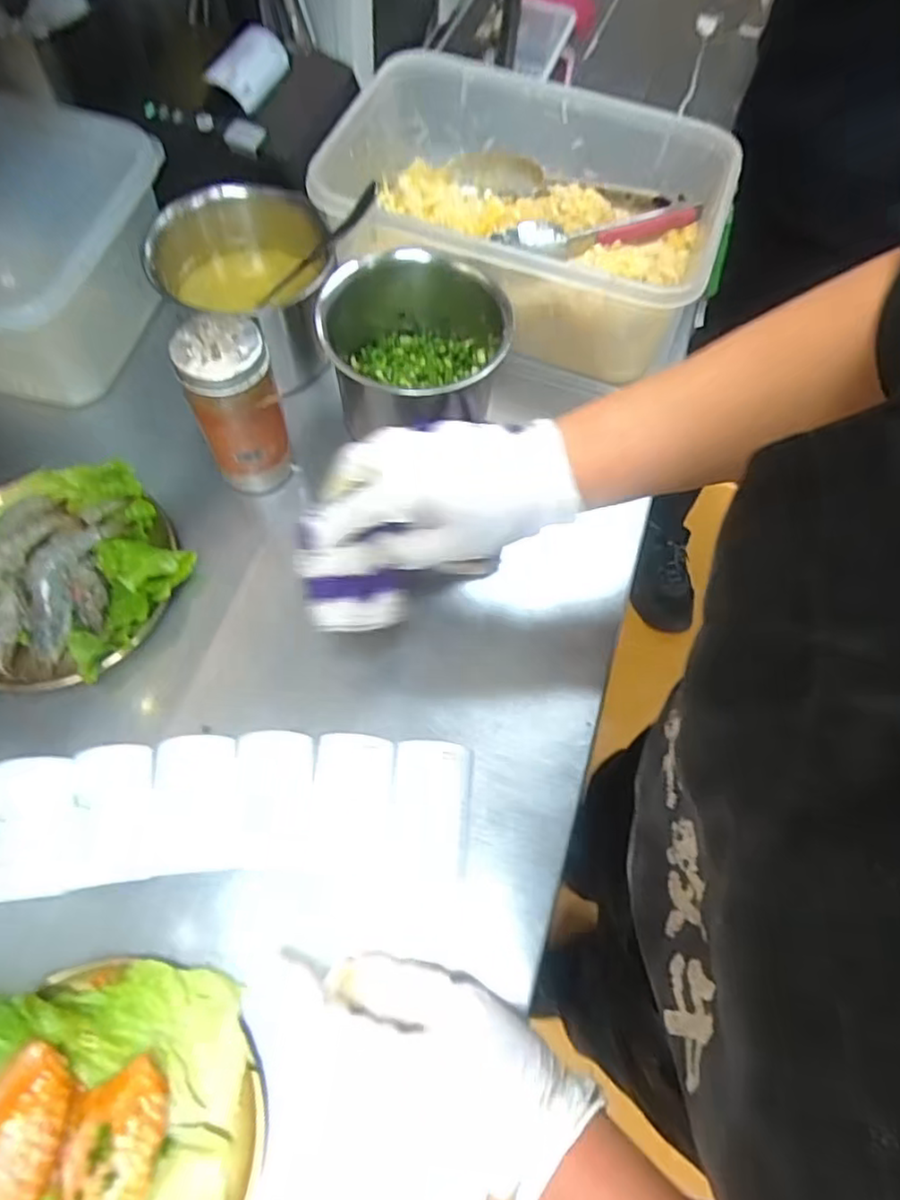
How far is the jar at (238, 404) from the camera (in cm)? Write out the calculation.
Edge pixels: (201, 313), (272, 491)
True span ≈ 13.4 cm
Span in pixels = sqrt((272 - 201)^2 + (491 - 313)^2) = 192 px
Focal length ≈ 660 px
Depth = focal length * true span / span in pixels = 660 * 13.4 / 192 = 46.1 cm
